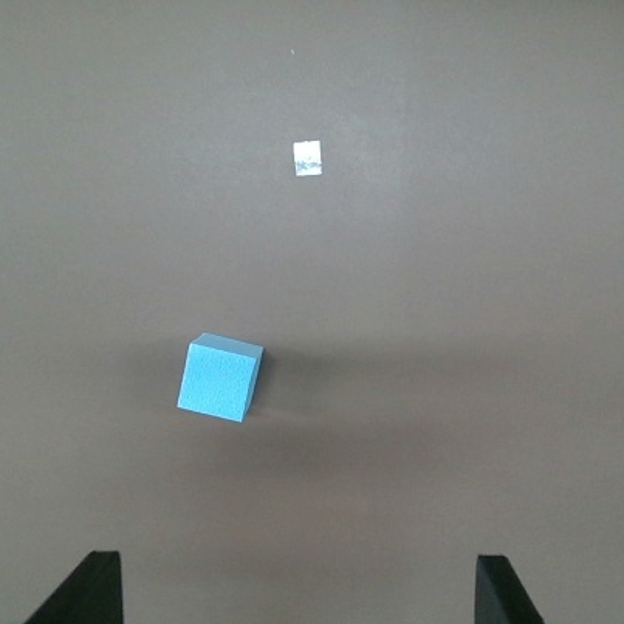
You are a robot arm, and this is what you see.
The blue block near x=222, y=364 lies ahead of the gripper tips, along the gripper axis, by 14.5 in.
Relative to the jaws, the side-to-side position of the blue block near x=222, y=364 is 3.7 in left.
